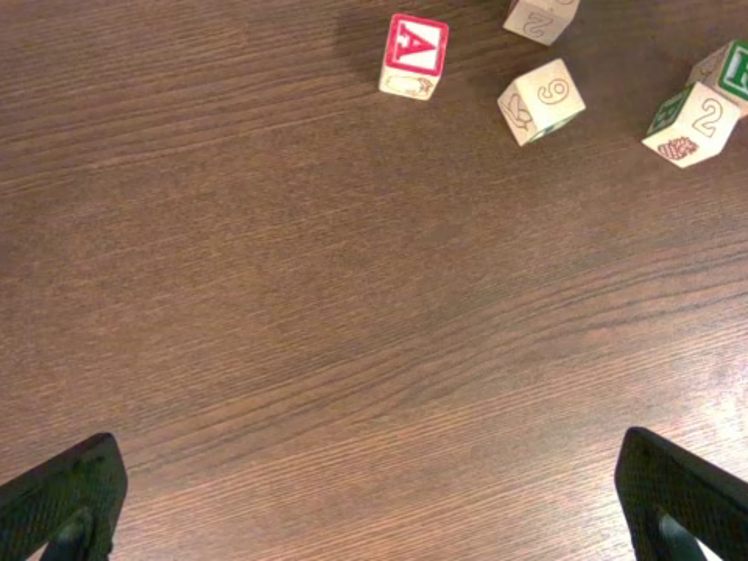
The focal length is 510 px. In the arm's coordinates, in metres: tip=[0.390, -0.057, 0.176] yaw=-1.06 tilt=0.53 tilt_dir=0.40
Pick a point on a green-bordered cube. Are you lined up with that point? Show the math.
Green-bordered cube: at (737, 70)
Spot straight below the gripper: (349, 367)
Error right in the image ≈ 0.210 m
Error up in the image ≈ 0.164 m
Image right, in the arm's axes = (cos(yaw), sin(yaw)) = (cos(-1.06), sin(-1.06)) = (0.489, -0.872)
Image up, in the arm's axes = (-sin(yaw), cos(yaw)) = (0.872, 0.489)
Move = error right * image right + error up * image up = 0.210 * (0.489, -0.872) + 0.164 * (0.872, 0.489) = (0.246, -0.103) m
Target = tip + move = (0.390, -0.057) + (0.246, -0.103) = (0.636, -0.160) m
Length of the move = sqrt(0.246^2 + (-0.103)^2) = 0.267 m
Lined up (within 0.02 m)? 0.267 >= 0.02, so no
